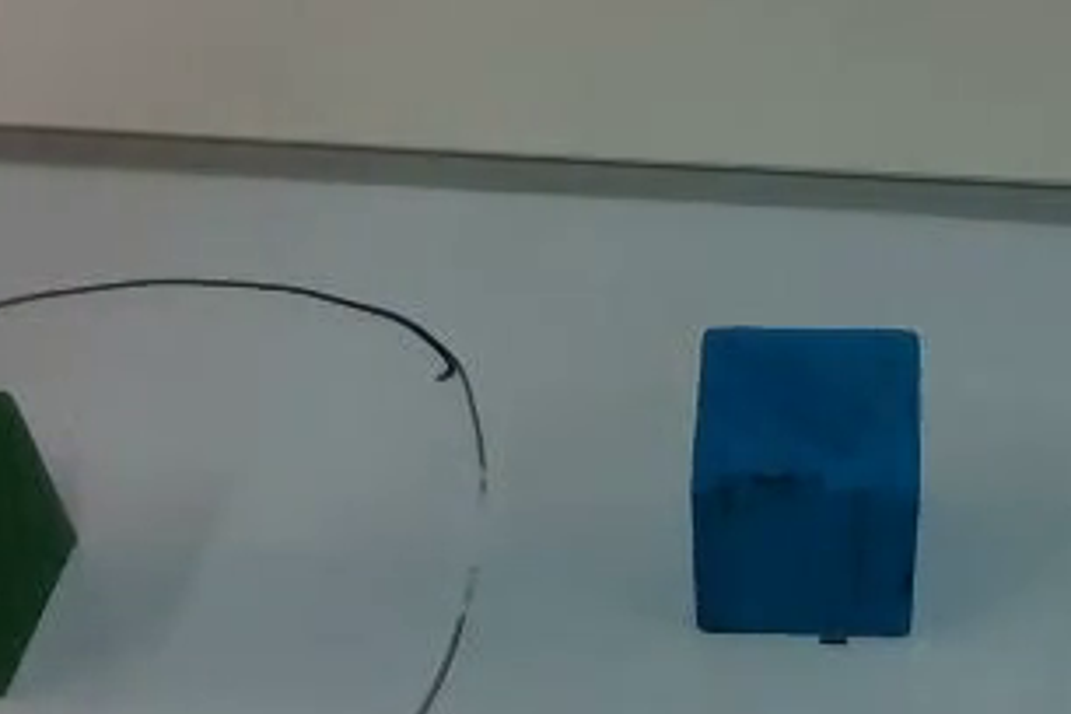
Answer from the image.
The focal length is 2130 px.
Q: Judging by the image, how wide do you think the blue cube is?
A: About 5 cm.
